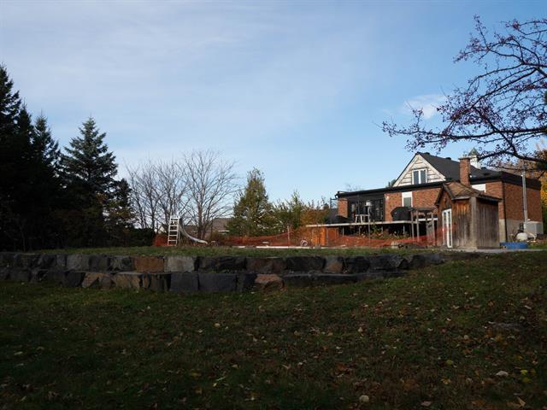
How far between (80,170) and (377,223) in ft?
65.4

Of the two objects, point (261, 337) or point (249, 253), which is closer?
point (261, 337)

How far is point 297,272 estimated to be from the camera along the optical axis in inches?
339

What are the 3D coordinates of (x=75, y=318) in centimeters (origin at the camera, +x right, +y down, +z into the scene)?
(-322, 184, 720)

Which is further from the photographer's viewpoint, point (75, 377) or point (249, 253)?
point (249, 253)

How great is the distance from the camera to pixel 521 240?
22703 millimetres

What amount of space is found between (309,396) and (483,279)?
15.1 feet

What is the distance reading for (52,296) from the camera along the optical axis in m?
8.93

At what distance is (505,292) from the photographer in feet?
21.6

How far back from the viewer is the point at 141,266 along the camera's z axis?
9562 millimetres

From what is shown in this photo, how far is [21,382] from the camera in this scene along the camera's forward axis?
14.9ft

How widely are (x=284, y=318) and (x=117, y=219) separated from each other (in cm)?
1845

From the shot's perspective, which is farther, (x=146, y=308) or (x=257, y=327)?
(x=146, y=308)

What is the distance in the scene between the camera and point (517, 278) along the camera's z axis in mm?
7277

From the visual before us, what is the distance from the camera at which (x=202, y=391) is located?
13.8 feet

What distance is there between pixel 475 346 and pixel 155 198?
78.6 feet

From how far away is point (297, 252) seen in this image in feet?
35.1

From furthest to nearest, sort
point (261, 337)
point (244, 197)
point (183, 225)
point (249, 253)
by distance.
point (244, 197)
point (183, 225)
point (249, 253)
point (261, 337)

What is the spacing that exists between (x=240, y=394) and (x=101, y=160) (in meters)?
28.5

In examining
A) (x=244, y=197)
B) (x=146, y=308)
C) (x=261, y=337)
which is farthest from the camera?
(x=244, y=197)

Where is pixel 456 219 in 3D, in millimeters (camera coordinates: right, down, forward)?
(7414, 605, 17891)

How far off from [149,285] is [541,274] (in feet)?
23.2

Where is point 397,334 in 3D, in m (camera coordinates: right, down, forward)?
(1.56, 1.62, 5.55)
